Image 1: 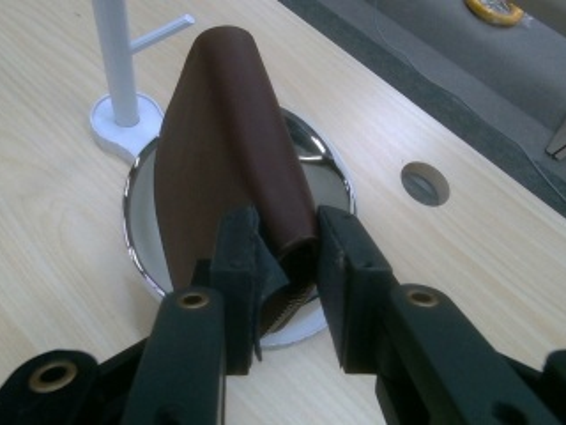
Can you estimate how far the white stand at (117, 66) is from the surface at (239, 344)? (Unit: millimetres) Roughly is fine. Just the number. 248
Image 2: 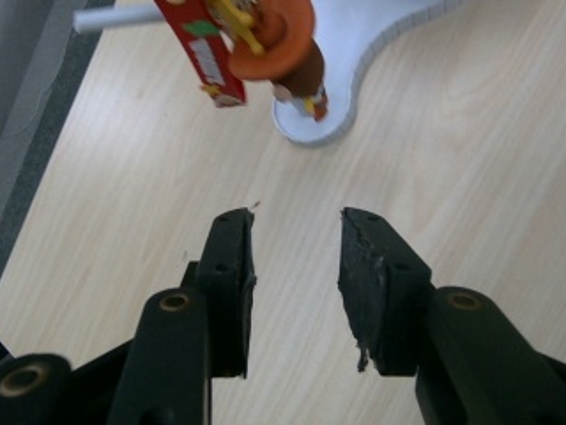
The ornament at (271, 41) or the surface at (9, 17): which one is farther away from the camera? surface at (9, 17)
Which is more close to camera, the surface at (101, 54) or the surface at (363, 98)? surface at (363, 98)
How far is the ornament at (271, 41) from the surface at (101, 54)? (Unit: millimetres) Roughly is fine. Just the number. 296
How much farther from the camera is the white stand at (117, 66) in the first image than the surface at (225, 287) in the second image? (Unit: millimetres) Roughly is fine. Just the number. 185
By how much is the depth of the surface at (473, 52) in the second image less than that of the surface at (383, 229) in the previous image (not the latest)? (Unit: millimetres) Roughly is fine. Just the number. 92
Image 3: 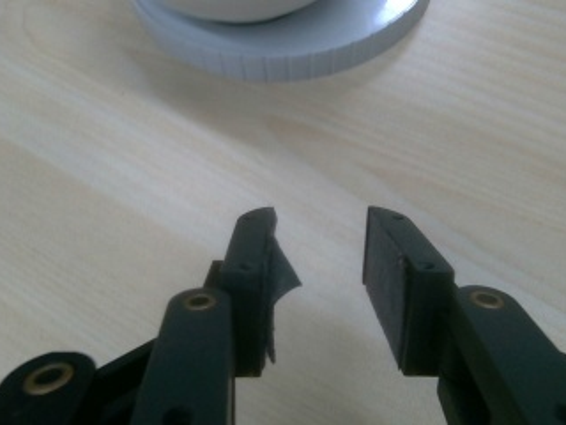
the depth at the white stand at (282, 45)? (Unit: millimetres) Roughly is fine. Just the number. 171
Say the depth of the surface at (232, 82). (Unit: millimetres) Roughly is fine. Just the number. 184
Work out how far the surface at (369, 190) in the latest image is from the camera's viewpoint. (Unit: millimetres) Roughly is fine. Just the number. 160
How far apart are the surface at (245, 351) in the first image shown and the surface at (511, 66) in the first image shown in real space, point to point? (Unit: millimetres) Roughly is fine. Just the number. 2220
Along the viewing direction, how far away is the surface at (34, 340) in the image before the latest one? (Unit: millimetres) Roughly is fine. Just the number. 373
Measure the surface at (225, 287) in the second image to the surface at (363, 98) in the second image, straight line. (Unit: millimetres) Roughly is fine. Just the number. 224
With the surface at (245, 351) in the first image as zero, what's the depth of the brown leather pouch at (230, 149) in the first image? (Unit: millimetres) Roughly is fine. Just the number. 36
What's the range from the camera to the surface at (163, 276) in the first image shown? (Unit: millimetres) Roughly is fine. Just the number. 206
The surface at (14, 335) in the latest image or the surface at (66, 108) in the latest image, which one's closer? surface at (14, 335) in the latest image
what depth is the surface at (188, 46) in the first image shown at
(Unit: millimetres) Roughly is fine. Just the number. 384
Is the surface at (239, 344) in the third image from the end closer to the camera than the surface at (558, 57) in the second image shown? Yes
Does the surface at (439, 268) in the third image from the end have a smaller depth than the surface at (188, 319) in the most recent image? No
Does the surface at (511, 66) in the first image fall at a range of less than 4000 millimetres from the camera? Yes
